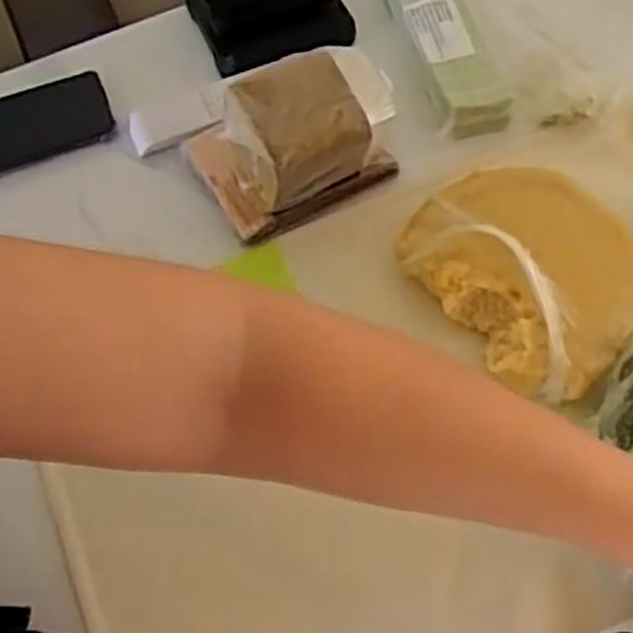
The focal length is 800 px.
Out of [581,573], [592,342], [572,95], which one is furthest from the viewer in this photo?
[572,95]

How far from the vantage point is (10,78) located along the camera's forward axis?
67.4cm

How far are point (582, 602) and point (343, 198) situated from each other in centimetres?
32.0

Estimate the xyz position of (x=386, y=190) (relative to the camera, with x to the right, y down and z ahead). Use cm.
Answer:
(5.3, -9.6, 61.2)

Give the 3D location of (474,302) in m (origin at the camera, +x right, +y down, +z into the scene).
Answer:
(0.105, -0.009, 0.531)

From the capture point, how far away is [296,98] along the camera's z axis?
20.80 inches

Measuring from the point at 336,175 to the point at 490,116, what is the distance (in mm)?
135

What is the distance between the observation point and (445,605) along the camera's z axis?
0.465 meters

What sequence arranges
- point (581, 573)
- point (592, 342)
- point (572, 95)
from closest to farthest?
point (581, 573) < point (592, 342) < point (572, 95)

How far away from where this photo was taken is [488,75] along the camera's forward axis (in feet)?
1.980

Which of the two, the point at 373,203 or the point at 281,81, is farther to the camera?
the point at 373,203

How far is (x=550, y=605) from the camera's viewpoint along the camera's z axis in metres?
0.449

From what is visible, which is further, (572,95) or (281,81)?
(572,95)

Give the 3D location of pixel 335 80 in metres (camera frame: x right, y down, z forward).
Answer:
(0.012, -0.158, 0.532)

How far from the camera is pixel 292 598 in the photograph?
1.584 ft

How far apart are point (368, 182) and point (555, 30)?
0.225 meters

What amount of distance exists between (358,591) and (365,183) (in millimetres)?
293

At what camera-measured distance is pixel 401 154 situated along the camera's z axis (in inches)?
24.05

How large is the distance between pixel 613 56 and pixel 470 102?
0.155 m

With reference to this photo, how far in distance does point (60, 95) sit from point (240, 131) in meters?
0.242

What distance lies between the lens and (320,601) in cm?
48.0

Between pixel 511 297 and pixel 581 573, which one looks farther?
pixel 511 297

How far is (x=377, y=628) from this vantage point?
46.8 cm
